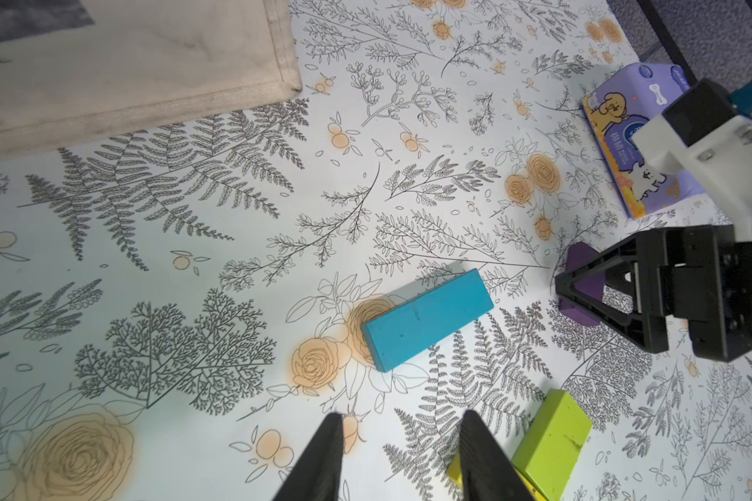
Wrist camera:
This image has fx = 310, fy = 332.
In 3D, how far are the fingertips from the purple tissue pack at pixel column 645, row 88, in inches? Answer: 14.3
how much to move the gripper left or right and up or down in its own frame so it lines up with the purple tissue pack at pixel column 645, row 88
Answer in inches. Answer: 9.3 right, then 3.2 up
